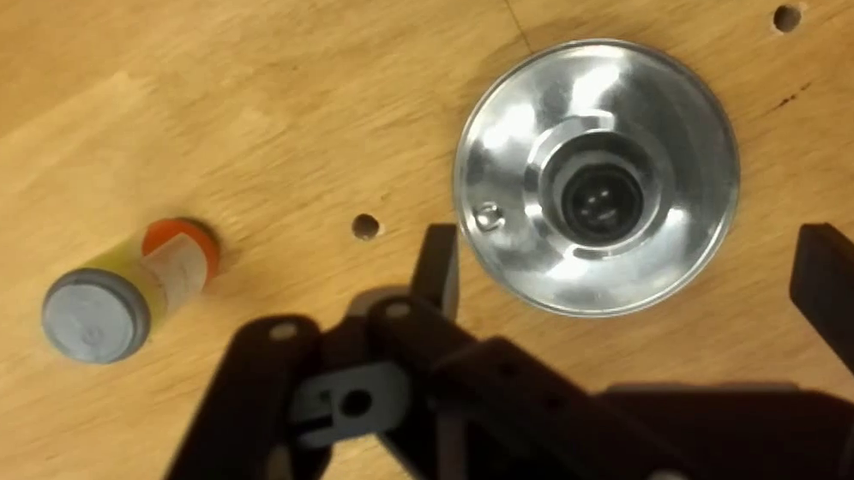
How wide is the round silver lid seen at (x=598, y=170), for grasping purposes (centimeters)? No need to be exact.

To grasp the round silver lid seen at (x=598, y=170), the gripper must open about 9 centimeters.

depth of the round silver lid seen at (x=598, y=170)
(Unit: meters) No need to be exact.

The round silver lid seen at (x=598, y=170) lies at roughly 0.19 meters from the camera.

